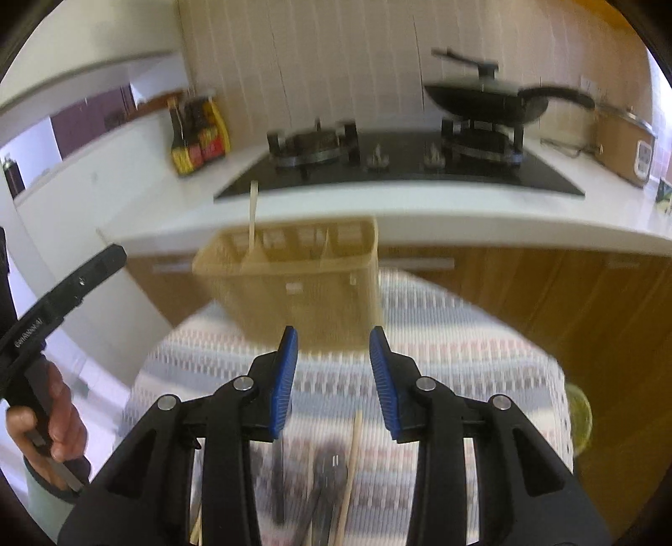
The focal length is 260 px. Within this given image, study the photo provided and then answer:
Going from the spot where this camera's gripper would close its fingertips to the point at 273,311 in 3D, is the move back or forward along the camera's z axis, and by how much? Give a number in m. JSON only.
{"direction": "forward", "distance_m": 0.137}

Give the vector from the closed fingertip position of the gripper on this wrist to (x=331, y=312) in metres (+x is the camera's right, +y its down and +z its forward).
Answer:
(-0.005, 0.002, 0.123)

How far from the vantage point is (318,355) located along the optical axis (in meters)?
0.308

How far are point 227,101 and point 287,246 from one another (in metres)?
0.819

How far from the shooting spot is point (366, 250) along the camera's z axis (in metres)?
0.264

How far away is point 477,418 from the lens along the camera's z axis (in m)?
0.061

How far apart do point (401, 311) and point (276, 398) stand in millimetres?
281

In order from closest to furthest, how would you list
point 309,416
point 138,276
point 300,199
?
1. point 309,416
2. point 300,199
3. point 138,276

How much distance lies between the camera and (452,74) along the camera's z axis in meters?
0.575

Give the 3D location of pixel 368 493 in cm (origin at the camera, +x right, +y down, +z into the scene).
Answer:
(3.2, 21.2, 18.0)

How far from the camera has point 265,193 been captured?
0.428 meters

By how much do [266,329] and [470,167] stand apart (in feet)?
1.417

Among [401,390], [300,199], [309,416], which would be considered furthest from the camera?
[300,199]

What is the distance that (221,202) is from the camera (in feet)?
1.457

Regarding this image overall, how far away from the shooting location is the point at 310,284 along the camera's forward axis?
0.733ft

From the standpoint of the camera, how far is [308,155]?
0.520 metres

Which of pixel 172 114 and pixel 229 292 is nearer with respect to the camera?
pixel 229 292

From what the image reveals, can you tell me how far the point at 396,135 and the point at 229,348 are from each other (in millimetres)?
642

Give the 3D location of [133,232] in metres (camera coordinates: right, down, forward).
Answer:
(-0.462, -0.093, 0.454)

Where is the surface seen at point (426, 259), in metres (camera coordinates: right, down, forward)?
(0.138, -0.020, 0.376)

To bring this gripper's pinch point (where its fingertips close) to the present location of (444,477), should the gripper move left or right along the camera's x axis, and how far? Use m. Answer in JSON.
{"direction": "right", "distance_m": 0.024}

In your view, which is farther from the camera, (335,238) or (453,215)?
(453,215)

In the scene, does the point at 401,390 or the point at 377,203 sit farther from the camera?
the point at 377,203

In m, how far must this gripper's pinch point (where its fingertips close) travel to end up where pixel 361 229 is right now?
0.151

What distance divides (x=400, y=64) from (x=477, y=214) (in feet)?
2.118

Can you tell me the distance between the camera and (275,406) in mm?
70

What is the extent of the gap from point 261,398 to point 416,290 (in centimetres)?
31.3
